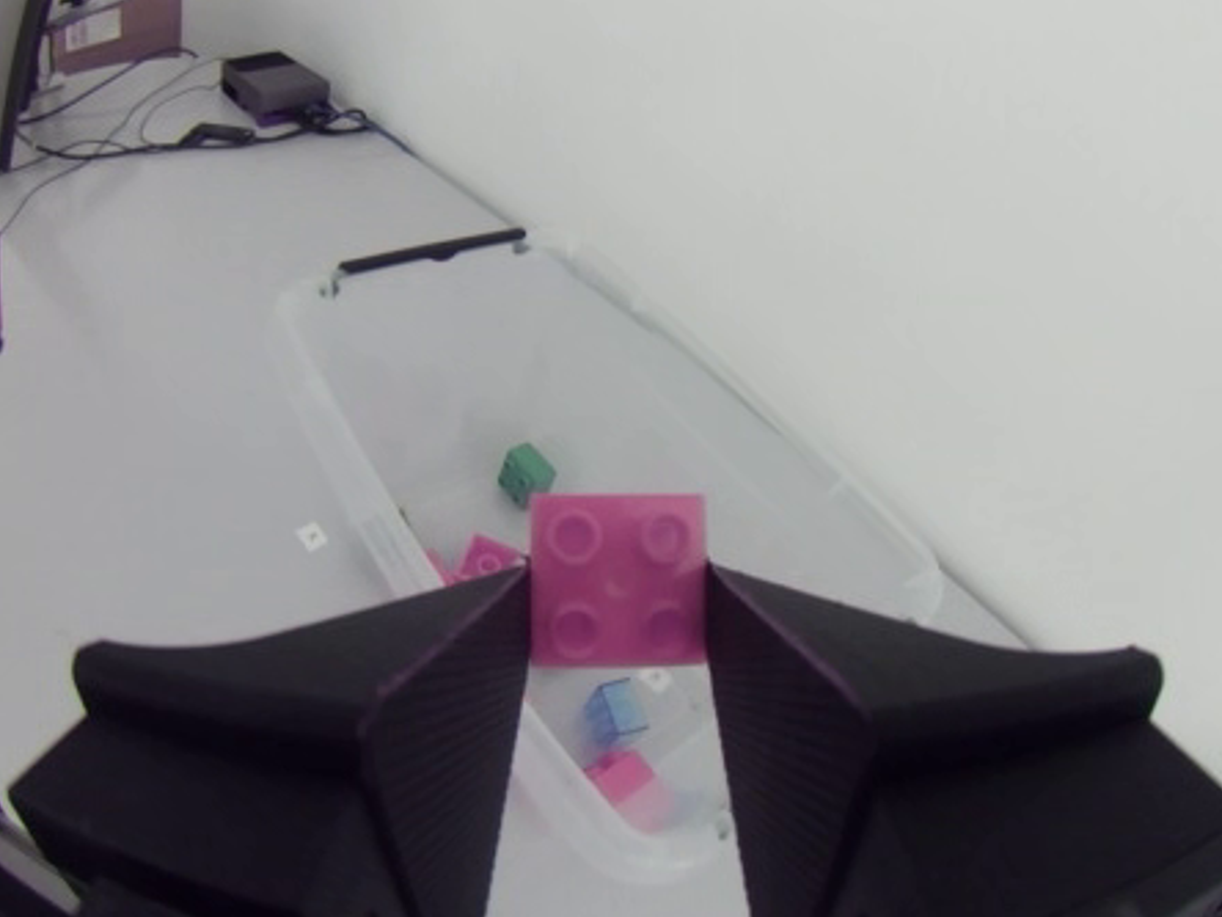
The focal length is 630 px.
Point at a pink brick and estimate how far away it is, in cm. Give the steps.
Location: (617, 546)
Endpoints: (619, 497), (619, 665)
Apparent span = 665 − 497 = 168 px
Physical span ≈ 2.9 cm
Distance from the camera = focal length × physical span ÷ apparent span = 630 × 2.9 ÷ 168 = 10.9 cm
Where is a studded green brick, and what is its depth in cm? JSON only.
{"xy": [527, 475], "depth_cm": 38.3}
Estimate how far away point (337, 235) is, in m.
0.59
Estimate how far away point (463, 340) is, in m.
0.35
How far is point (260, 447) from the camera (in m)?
0.39
